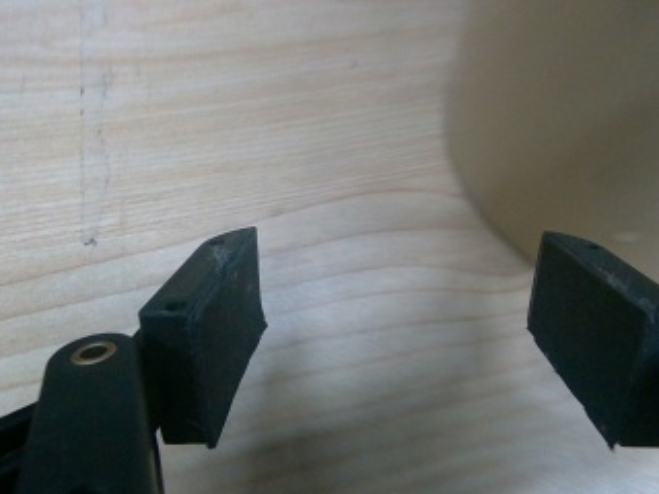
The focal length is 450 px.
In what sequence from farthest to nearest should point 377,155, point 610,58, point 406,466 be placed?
point 377,155, point 406,466, point 610,58

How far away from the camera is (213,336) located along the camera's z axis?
0.250 ft

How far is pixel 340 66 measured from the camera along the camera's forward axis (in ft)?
0.582

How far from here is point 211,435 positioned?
0.075 metres

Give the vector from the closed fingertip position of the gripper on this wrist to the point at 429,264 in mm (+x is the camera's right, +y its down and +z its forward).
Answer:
(16, -2, 30)

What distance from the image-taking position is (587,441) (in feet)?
0.389

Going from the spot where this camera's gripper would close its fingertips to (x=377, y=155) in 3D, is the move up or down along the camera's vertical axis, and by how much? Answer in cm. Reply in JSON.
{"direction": "up", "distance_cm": 4.0}

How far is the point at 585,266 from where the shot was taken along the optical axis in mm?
80

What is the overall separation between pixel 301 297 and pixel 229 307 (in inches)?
2.23

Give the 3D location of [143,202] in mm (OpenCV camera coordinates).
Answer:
(-62, -15, 153)

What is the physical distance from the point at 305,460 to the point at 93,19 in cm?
19.2

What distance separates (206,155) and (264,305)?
6.0 centimetres

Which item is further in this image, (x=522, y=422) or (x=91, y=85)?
(x=91, y=85)

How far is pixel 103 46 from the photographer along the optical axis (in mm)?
185

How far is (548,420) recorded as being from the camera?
121mm

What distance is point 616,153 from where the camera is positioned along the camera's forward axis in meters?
0.108

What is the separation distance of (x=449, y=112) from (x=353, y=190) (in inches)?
1.85

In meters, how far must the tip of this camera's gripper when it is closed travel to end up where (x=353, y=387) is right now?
0.037

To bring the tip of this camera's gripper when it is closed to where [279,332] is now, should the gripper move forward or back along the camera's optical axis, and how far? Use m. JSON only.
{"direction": "forward", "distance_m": 0.021}

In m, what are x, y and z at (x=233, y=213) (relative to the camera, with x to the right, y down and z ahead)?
(-0.032, -0.011, 0.151)

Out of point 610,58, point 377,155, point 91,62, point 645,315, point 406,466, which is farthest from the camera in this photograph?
point 91,62

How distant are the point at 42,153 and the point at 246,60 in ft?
0.267

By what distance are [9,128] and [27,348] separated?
0.086 metres

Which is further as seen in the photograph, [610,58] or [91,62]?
[91,62]

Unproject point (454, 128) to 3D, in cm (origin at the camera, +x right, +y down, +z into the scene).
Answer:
(4.5, -4.3, 15.9)

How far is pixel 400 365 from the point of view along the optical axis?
0.423 feet

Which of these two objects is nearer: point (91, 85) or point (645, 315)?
point (645, 315)
